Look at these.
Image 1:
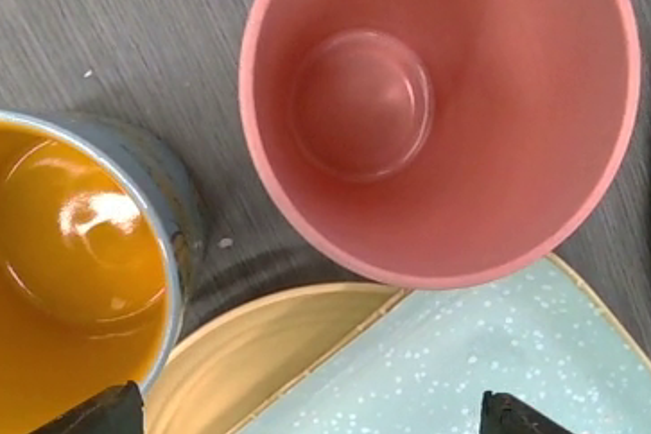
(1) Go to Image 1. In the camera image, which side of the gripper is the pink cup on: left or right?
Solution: right
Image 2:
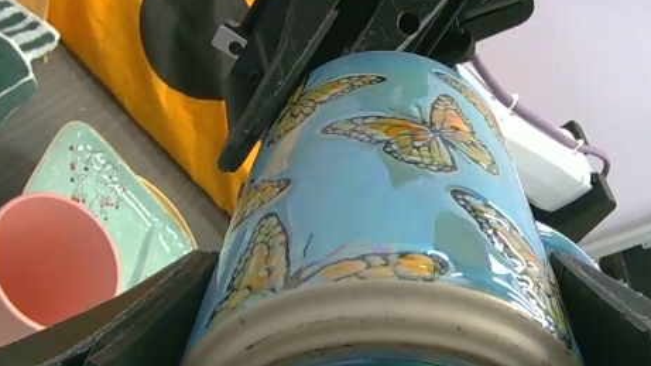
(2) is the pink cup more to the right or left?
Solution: left
